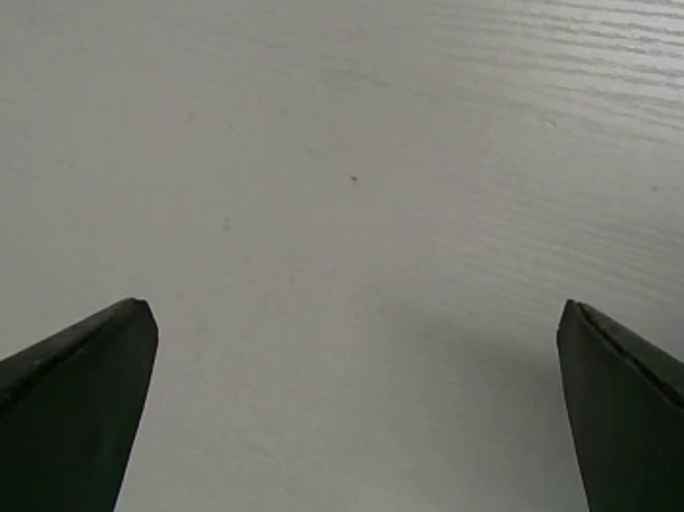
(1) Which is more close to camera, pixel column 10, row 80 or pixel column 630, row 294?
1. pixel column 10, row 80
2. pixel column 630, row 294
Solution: 2
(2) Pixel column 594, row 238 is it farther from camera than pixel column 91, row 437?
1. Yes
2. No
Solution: 1
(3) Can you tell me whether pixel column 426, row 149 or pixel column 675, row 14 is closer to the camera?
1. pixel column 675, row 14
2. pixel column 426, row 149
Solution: 1
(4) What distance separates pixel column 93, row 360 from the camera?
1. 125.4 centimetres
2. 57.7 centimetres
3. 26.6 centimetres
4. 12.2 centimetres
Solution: 4
